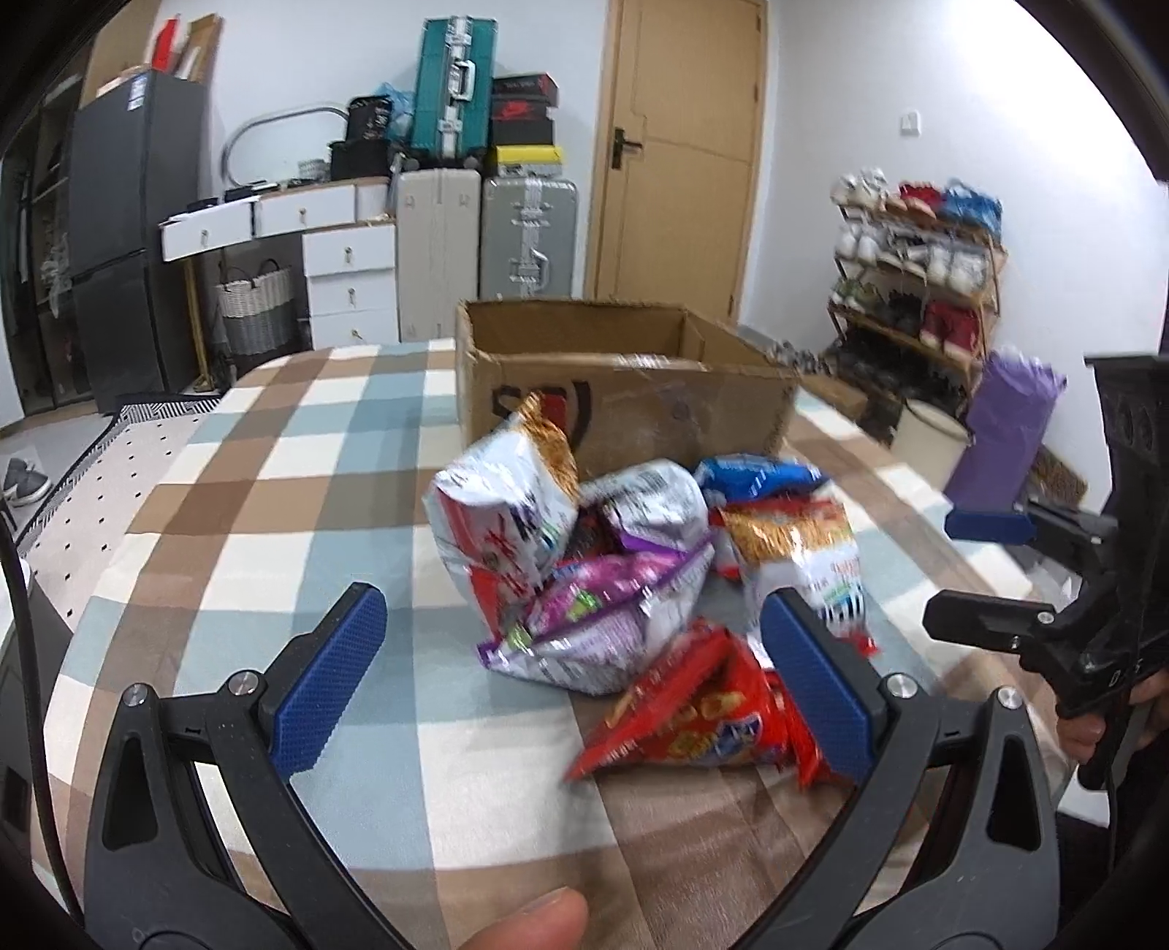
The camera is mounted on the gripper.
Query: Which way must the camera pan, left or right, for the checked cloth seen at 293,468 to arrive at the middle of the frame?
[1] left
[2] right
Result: 1
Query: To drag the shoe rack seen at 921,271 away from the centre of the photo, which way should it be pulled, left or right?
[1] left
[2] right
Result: 2
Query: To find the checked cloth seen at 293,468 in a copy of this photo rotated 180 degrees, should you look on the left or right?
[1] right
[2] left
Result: 1
